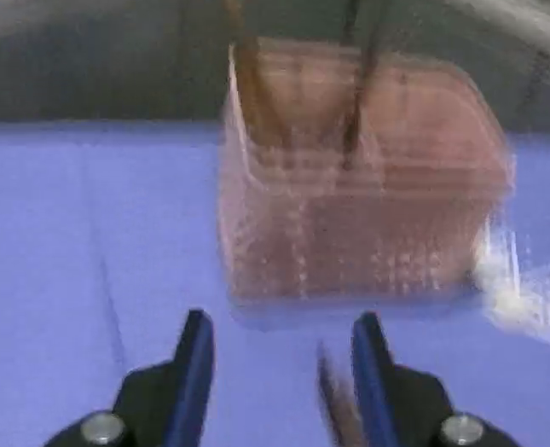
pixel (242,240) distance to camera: 276 mm.
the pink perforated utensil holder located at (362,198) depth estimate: 267 mm.
